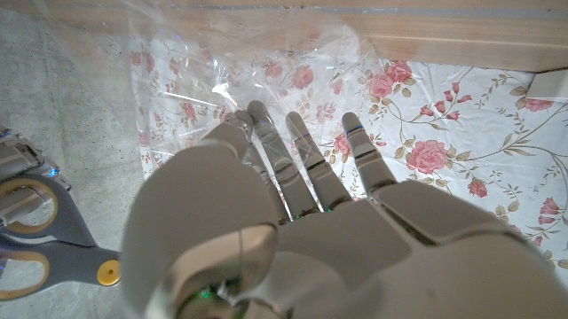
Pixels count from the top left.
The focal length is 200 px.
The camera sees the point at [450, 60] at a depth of 40.5 centimetres.
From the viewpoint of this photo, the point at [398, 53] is 41.7 centimetres away.
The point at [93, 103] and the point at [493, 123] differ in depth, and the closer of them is the point at [493, 123].
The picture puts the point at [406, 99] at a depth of 48.8 centimetres.
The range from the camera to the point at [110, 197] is 95.1 centimetres.
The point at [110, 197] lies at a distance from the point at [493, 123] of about 140.3 centimetres.
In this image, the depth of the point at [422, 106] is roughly 47.7 centimetres.
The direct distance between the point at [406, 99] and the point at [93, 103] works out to 112.0 centimetres.
